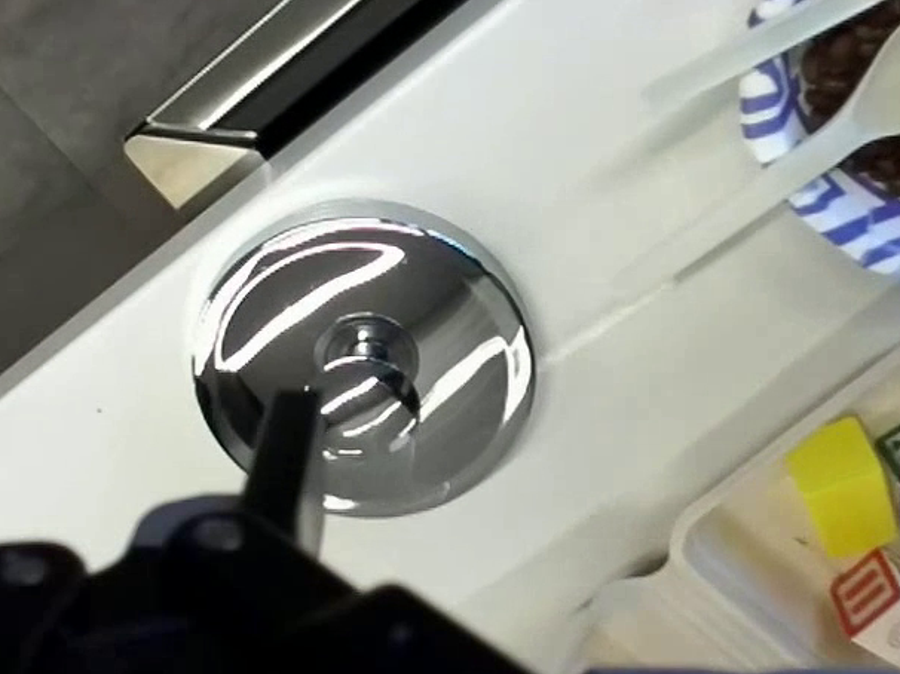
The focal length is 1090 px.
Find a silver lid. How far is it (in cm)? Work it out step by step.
Pixel: (363, 311)
Edges: (200, 400), (524, 332)
Apparent size = sqrt((524 - 200)^2 + (400 - 332)^2) = 331 px
Actual size ≈ 12.5 cm
Depth = focal length * actual size / apparent size = 1090 * 12.5 / 331 = 41.2 cm
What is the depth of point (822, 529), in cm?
43.3
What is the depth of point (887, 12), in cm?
34.6
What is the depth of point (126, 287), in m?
0.424
